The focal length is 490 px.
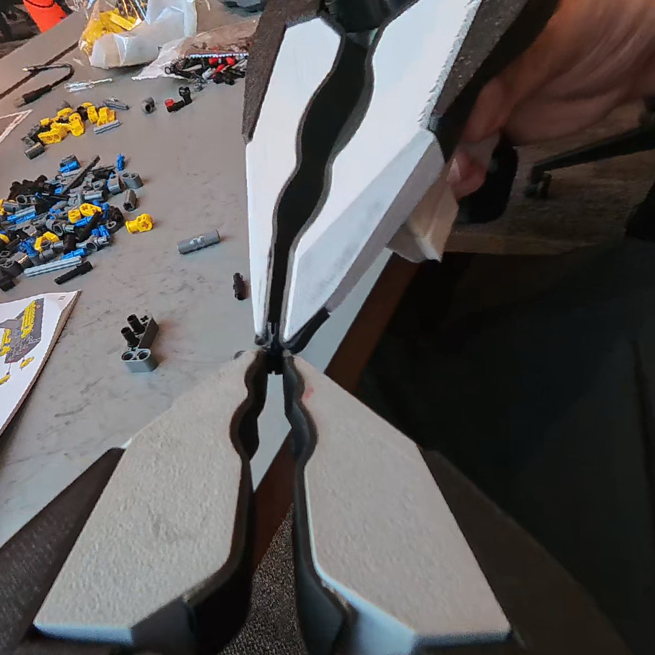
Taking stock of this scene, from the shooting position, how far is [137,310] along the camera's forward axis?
9.94 inches

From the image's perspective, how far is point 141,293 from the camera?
0.26 meters

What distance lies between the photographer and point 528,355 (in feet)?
0.92

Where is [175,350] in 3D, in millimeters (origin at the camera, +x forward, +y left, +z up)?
(225, 73, -14)

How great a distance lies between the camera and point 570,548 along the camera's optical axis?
8.62 inches

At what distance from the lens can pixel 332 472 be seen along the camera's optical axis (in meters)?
0.09

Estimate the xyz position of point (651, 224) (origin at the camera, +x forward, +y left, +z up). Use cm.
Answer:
(79.1, -45.5, 13.0)

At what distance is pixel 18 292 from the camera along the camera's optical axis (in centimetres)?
28.9

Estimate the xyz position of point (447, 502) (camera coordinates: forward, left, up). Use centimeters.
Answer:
(8.2, -2.0, -3.1)

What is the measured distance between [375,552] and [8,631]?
2.05 inches

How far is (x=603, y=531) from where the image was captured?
0.22m

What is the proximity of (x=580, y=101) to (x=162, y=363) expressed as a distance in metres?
0.20

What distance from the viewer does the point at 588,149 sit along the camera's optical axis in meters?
1.26

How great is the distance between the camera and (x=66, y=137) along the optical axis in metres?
0.46
